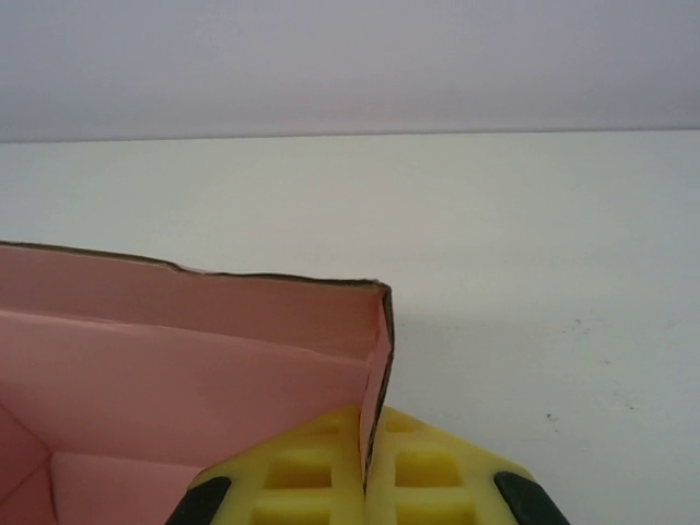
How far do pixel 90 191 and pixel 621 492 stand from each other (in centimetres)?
44.6

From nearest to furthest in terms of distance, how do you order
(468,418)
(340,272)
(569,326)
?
(468,418), (569,326), (340,272)

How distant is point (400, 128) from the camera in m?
0.472

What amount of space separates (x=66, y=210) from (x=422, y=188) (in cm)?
31.1

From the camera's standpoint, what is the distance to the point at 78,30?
41.8cm

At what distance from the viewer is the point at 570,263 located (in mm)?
301

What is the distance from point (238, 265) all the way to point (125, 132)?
29.4 centimetres

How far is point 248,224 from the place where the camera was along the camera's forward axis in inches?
13.60

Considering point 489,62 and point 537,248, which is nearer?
point 537,248

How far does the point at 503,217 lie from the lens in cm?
34.3

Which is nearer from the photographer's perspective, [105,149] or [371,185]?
[371,185]

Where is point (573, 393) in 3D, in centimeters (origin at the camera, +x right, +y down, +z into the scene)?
(11.8, 7.0, 22.6)

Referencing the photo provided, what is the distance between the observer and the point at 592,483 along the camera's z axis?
0.632 ft

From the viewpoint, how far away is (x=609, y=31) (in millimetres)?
395

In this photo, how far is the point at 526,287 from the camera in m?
0.285

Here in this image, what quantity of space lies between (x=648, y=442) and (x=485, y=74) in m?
0.355

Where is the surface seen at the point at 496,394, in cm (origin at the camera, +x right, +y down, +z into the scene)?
(7.7, 7.1, 22.7)
